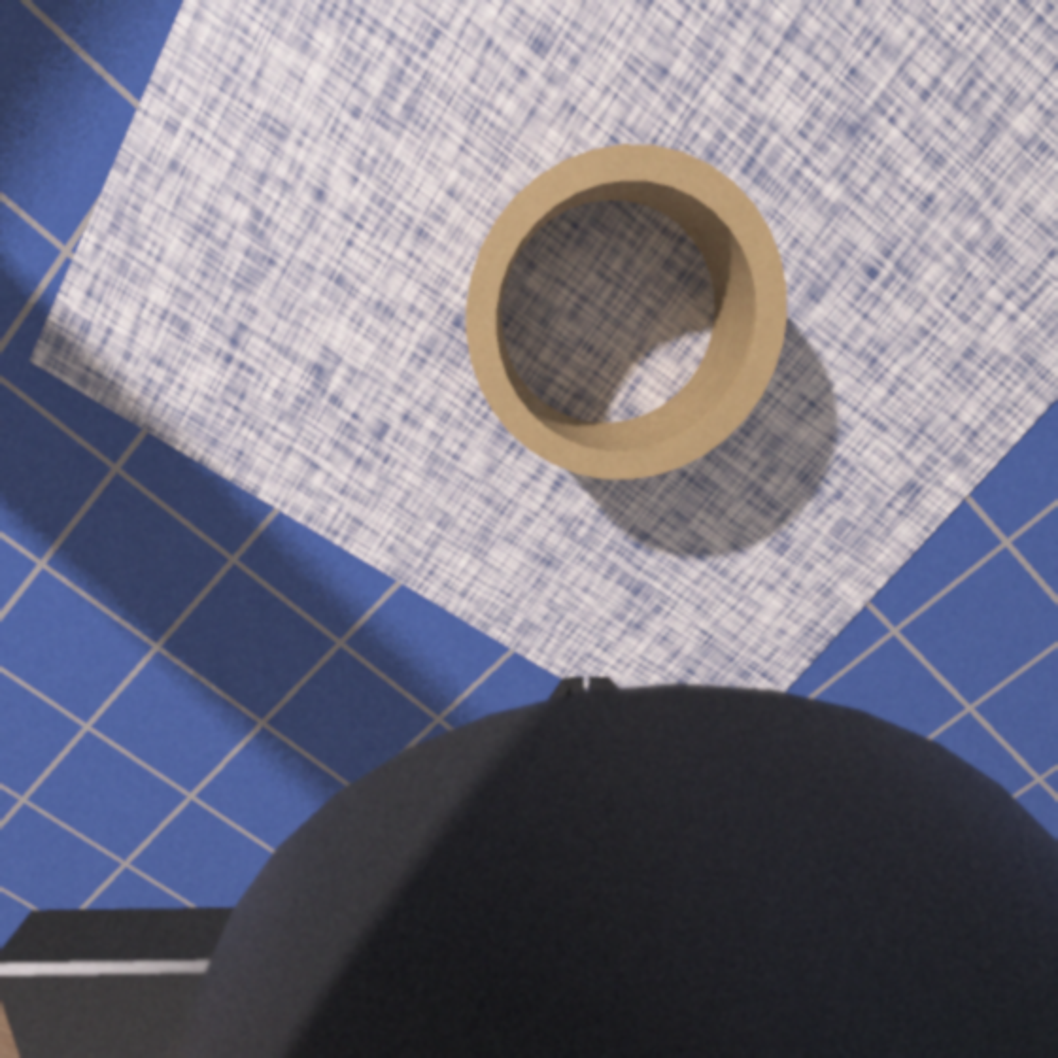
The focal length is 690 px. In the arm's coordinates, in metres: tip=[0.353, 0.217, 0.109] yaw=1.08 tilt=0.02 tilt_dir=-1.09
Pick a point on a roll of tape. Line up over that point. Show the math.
Roll of tape: at (732, 341)
Spot straight below the gripper: (551, 450)
Gap right in the image ≈ 0.057 m
Gap up in the image ≈ 0.042 m
Image right, in the arm's axes = (cos(yaw), sin(yaw)) = (cos(1.08), sin(1.08)) = (0.471, 0.882)
Image up, in the arm's axes = (-sin(yaw), cos(yaw)) = (-0.882, 0.471)
Move = gap right × image right + gap up × image up = 0.057 × (0.471, 0.882) + 0.042 × (-0.882, 0.471) = (-0.010, 0.070) m
Goal = tip + move = (0.353, 0.217) + (-0.010, 0.070) = (0.343, 0.287) m
Length of the move = √((-0.010)² + 0.070²) = 0.071 m
Already lined up (within 0.02 m)? 0.071 ≥ 0.02, so no
